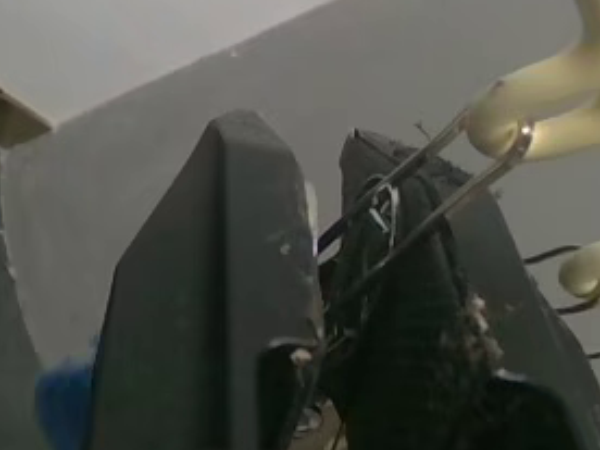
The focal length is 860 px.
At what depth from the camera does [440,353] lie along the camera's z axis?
70mm

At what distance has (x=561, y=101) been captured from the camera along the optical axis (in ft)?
0.308

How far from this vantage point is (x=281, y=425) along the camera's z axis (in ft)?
0.212

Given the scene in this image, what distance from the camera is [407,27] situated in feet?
2.727

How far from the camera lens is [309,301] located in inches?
2.69

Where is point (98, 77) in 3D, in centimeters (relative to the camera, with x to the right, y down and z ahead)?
(-22.9, -16.7, 94.0)

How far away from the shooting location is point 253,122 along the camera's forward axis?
0.288 feet

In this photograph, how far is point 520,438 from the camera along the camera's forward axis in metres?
0.067

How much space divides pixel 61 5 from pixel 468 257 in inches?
33.11

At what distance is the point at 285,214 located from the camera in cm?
7.4

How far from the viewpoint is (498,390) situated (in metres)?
0.066

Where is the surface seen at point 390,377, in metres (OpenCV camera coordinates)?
(0.008, 0.013, 0.075)

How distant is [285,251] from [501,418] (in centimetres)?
2.1

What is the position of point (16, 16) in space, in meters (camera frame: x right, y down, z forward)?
(-0.296, -0.215, 0.845)

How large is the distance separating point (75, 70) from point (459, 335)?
2.998ft
